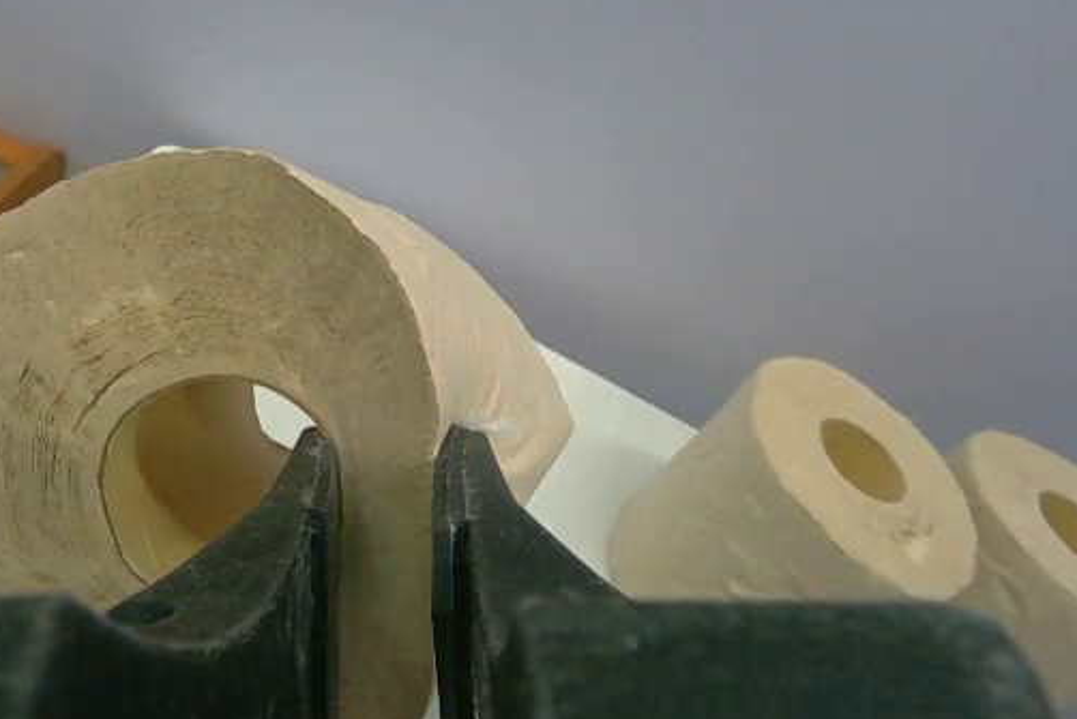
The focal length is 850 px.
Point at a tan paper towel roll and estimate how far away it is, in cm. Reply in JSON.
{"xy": [809, 494], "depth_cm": 31.6}
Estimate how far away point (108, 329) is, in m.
0.136
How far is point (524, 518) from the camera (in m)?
0.100
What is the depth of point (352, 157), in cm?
47.7
